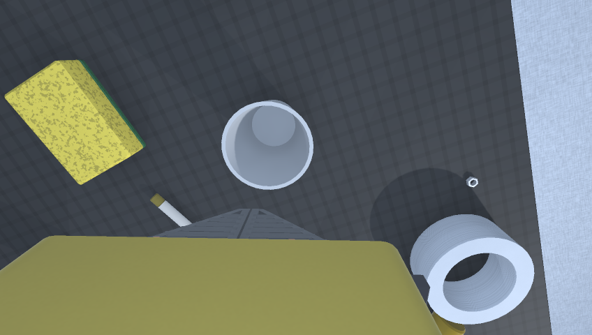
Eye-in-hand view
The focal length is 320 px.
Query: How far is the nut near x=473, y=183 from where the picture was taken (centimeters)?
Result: 34.2 cm.
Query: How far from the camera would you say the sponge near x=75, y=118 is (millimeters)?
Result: 280 mm.
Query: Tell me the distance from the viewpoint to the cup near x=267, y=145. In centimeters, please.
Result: 32.3 cm.
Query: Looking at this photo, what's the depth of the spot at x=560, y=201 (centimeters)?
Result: 126.9 cm.
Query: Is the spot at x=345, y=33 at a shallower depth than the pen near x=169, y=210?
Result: Yes.
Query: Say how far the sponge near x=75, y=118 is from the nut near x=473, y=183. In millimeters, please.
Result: 397 mm.
